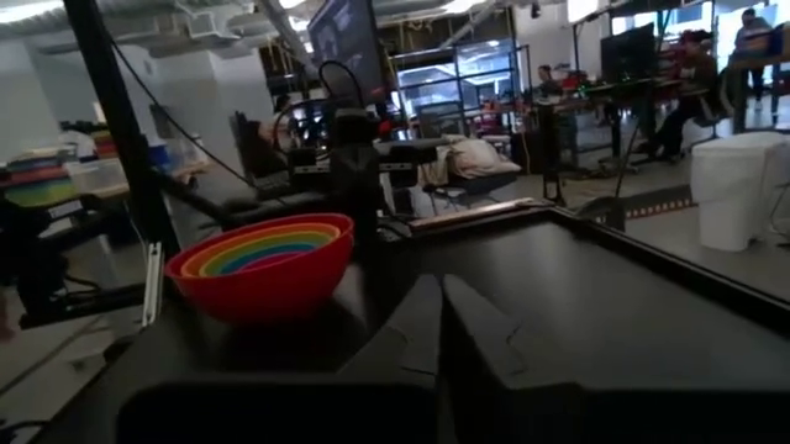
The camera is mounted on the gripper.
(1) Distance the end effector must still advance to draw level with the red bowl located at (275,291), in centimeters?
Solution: 30.8 cm
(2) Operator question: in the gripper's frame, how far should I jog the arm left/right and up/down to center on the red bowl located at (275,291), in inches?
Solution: left: 5.9 in, then down: 7.0 in
